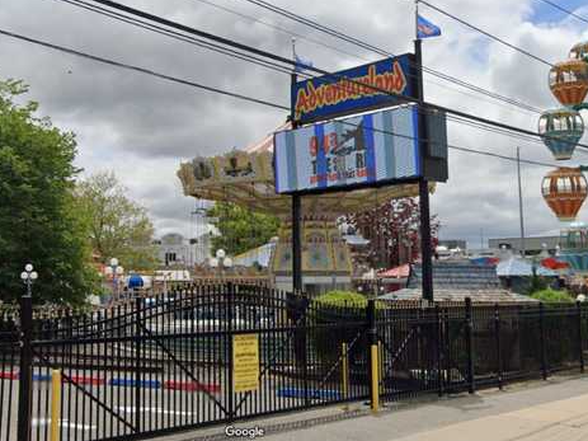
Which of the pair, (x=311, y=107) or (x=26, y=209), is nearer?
(x=311, y=107)

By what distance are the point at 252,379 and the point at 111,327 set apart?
239 cm

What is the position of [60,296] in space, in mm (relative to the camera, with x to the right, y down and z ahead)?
(-10710, 3506, 34846)

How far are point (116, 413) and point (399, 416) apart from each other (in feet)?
15.6

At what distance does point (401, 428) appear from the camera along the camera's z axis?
11.2m

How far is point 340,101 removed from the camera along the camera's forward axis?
85.7 feet

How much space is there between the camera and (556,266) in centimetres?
6503

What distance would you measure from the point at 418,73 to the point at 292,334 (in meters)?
11.9

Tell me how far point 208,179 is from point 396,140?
12.0 m

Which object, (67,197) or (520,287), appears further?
(520,287)

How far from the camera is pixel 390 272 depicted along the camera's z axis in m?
57.1

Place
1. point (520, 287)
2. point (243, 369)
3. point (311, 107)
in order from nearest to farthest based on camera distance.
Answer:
point (243, 369), point (311, 107), point (520, 287)

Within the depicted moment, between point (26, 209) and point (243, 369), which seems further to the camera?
point (26, 209)

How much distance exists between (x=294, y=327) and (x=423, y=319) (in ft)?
10.5

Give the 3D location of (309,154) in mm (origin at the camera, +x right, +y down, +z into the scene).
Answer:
(560, -2393, 26816)

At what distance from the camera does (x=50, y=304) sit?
3369cm

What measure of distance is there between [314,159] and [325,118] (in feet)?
5.10

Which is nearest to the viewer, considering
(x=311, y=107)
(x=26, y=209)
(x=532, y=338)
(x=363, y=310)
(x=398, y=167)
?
(x=363, y=310)

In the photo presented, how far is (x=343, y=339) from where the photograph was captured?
541 inches

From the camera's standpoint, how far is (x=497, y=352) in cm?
1557

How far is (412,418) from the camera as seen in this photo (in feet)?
39.4

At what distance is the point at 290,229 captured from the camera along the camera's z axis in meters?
38.3

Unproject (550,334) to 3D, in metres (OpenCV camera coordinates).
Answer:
(6.30, 2.81, 17.78)
